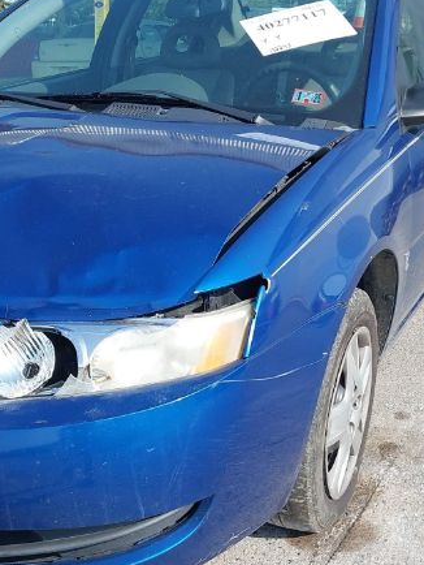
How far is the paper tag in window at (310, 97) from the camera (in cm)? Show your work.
Opposite edges: (291, 97), (329, 102)
True size ≈ 12.4 cm
Size in the image = √((329 - 291)² + (102 - 97)²) = 38 px
Focal length ≈ 900 px
Distance = focal length × true size / size in the image = 900 × 12.4 / 38 = 293.7 cm
